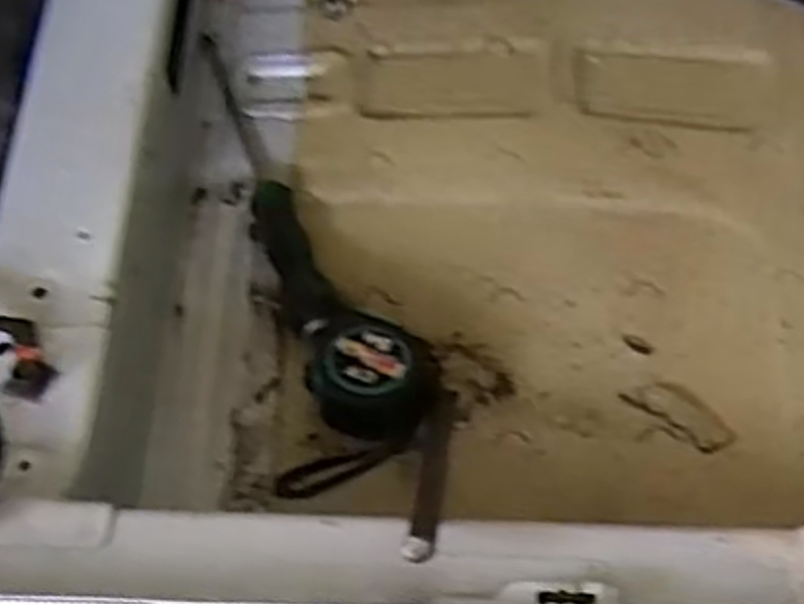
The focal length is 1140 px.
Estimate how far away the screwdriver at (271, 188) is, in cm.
72.9
